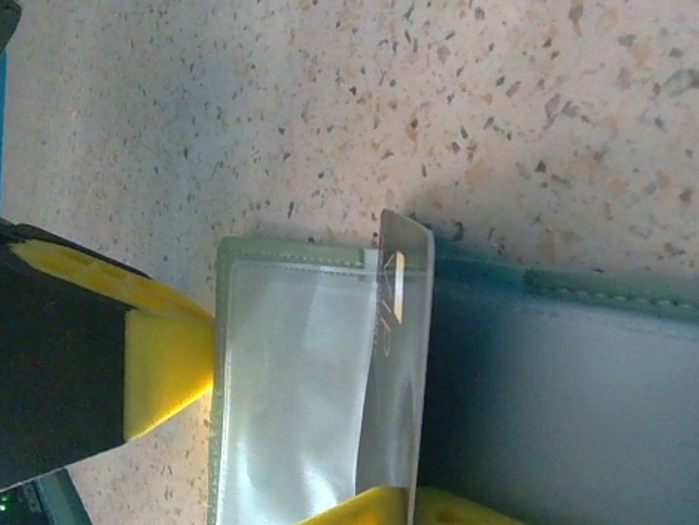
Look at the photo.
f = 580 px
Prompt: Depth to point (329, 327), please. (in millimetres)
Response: Approximately 129 millimetres.

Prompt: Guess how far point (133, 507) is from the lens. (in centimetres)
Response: Somewhere near 24.7 centimetres.

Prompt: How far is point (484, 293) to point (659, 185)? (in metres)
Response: Looks like 0.033 metres.

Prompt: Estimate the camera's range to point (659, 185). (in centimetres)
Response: Its depth is about 7.9 centimetres.

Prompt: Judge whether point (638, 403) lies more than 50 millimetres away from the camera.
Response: Yes

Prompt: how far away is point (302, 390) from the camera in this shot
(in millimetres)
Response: Depth: 133 millimetres.

